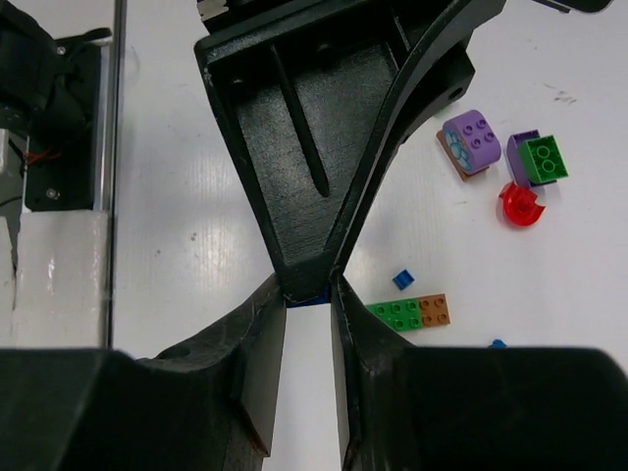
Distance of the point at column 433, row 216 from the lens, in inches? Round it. Roughly 17 in from the viewpoint.
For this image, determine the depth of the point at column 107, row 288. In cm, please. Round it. That's 40 cm.
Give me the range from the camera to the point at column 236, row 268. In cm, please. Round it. Its depth is about 41 cm.
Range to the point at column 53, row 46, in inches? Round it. 14 in.
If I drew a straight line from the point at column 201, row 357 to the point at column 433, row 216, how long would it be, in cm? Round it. Estimated: 39 cm.
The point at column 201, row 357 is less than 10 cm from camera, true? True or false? True
